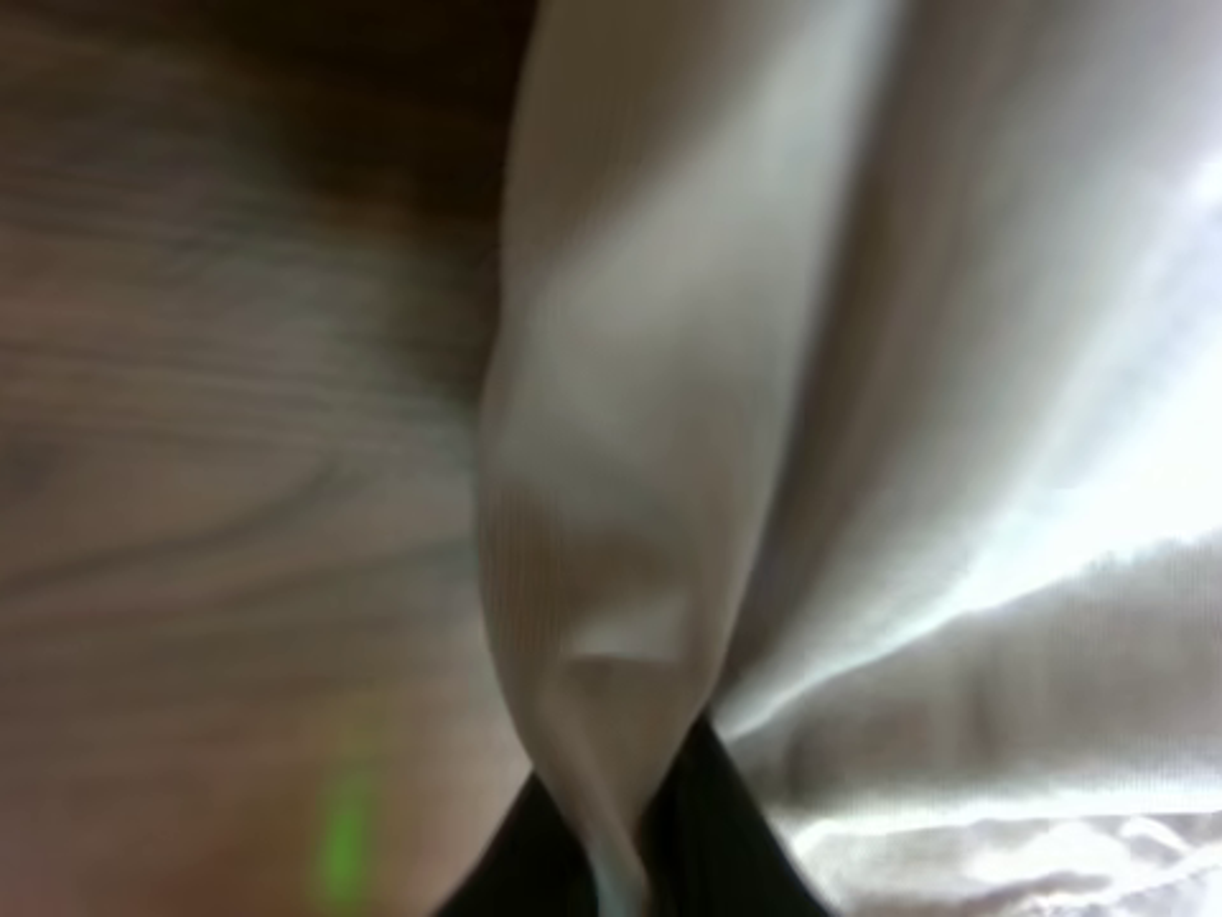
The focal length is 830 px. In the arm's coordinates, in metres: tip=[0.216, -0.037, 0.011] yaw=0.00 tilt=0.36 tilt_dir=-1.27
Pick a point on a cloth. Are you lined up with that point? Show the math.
Cloth: at (966, 495)
Where the gripper would land: (622, 587)
Error right in the picture ~ 0.039 m
Error up in the picture ~ 0.022 m
Picture right, in the arm's axes = (cos(yaw), sin(yaw)) = (cos(0.00), sin(0.00)) = (1.000, 0.000)
Picture up, in the arm's axes = (-sin(yaw), cos(yaw)) = (0.000, 1.000)
Move = error right * picture right + error up * picture up = 0.039 * (1.000, 0.000) + 0.022 * (0.000, 1.000) = (0.039, 0.022) m
New position = tip + move = (0.216, -0.037) + (0.039, 0.022) = (0.255, -0.015) m
Distance to move = sqrt(0.039**2 + 0.022**2) = 0.045 m
Lined up (within 0.02 m)? 0.045 >= 0.02, so no
